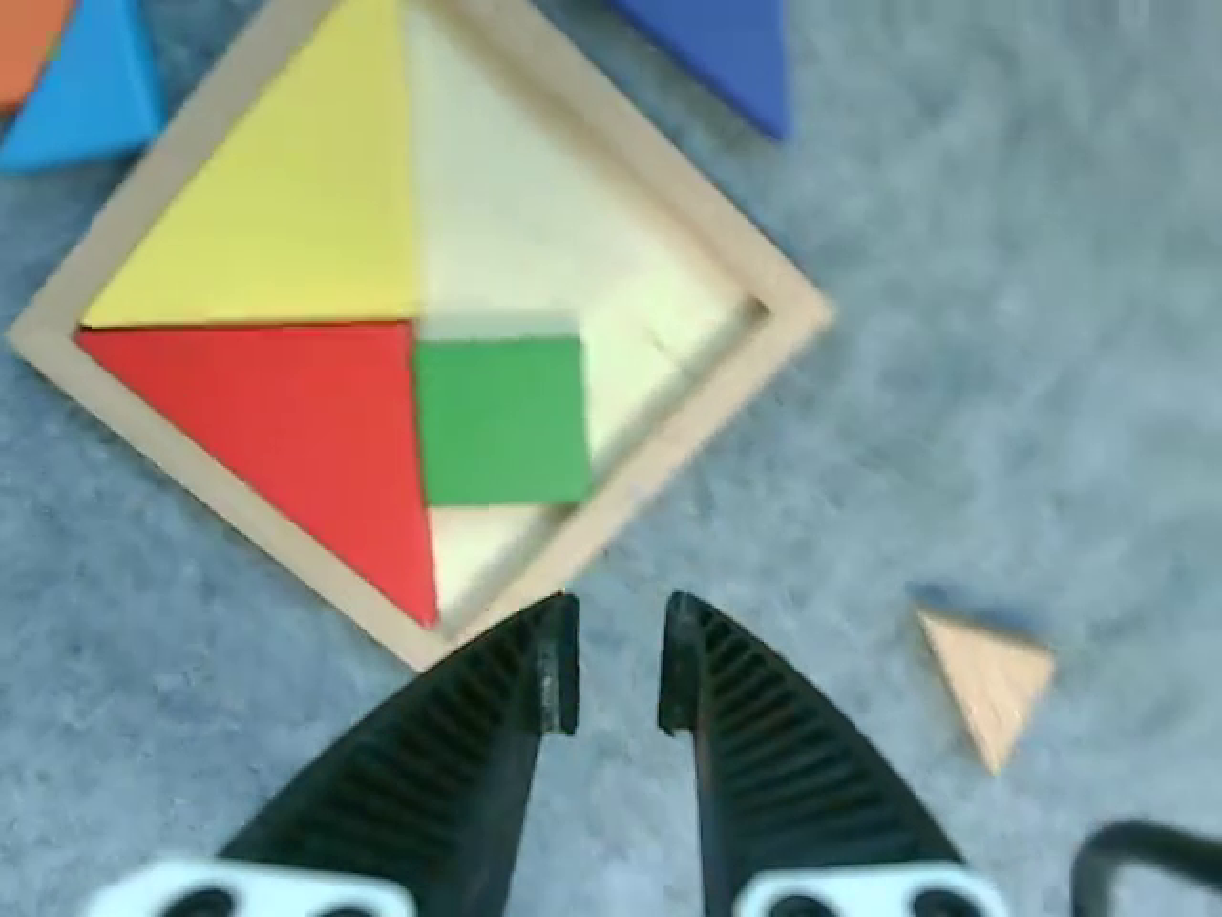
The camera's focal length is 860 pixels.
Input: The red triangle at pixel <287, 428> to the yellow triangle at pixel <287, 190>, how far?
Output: Estimated: 4.8 centimeters.
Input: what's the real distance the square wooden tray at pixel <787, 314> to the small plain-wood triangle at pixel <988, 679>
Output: 9.5 centimeters
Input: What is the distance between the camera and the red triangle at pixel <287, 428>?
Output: The red triangle at pixel <287, 428> sits about 17.9 centimeters away.
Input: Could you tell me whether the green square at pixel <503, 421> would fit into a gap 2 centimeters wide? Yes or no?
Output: No
